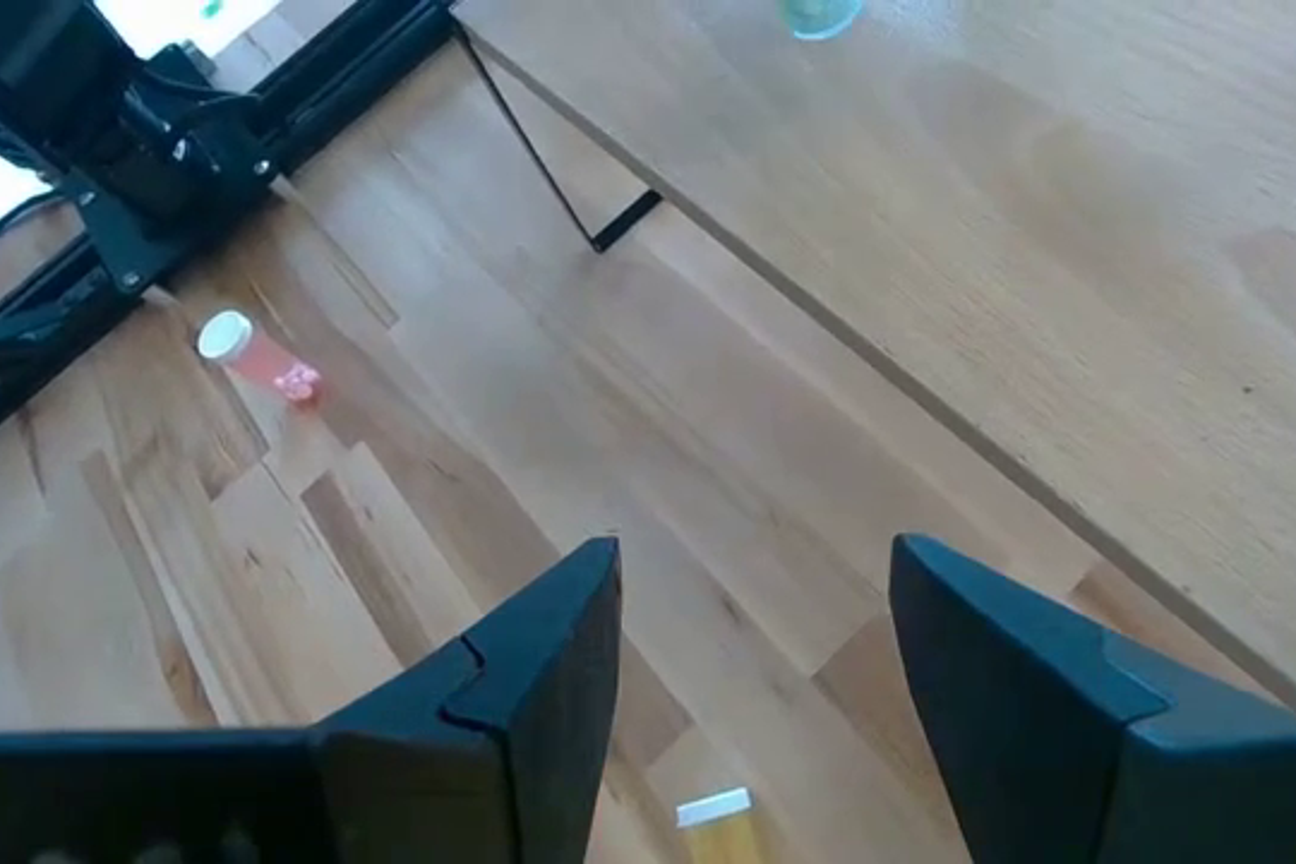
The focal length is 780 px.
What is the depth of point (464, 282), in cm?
43.4
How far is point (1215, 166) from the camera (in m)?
0.181
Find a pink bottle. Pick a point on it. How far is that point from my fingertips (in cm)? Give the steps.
Where the fingertips would meet: at (771, 564), depth ≈ 10.9 cm
Pink bottle: at (234, 344), depth ≈ 37.8 cm
Ahead = object depth − fingertip depth = 37.8 − 10.9 = 26.9 cm
Right of the fingertips ≈ -23.7 cm
Down from the fingertips ≈ -6.2 cm
Straight-line distance = √(ahead² + right² + down²) = √(26.9² + (-23.7)² + (-6.2)²) = 36.4 cm
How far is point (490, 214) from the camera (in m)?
0.450
